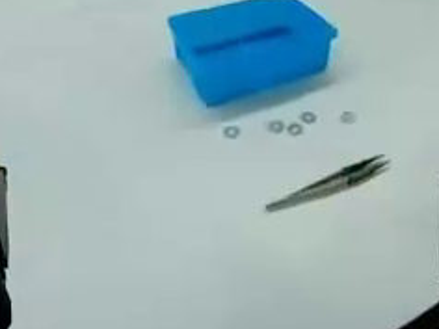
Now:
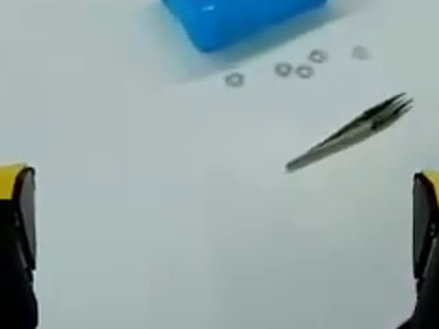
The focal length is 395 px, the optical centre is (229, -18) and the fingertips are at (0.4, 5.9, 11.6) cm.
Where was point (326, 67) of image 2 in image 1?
[315, 127]
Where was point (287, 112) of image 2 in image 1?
[275, 163]
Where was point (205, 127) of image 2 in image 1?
[201, 168]
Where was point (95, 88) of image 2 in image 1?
[107, 126]
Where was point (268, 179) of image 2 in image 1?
[253, 218]
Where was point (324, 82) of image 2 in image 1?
[311, 140]
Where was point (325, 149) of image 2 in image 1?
[303, 196]
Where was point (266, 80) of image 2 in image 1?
[260, 135]
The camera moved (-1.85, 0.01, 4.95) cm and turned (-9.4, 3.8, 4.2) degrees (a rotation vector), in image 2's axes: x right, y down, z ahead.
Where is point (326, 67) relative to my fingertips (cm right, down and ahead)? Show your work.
Match in image 1: (315, 127)
Lens distortion: too large to triangulate
Depth by eye ≈ 34.1 cm
Right of the camera ≈ 8.7 cm
Down from the camera ≈ 7.6 cm
Offset = (right, down, depth) - fingertips = (8.7, 7.6, 34.1) - (0.4, 5.9, 11.6) = (8.3, 1.7, 22.5) cm
Between the fingers? no
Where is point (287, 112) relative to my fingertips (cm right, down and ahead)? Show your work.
Match in image 1: (275, 163)
Lens distortion: too large to triangulate
Depth by eye ≈ 30.4 cm
Right of the camera ≈ 4.6 cm
Down from the camera ≈ 10.5 cm
Offset = (right, down, depth) - fingertips = (4.6, 10.5, 30.4) - (0.4, 5.9, 11.6) = (4.2, 4.6, 18.8) cm
Between the fingers? no
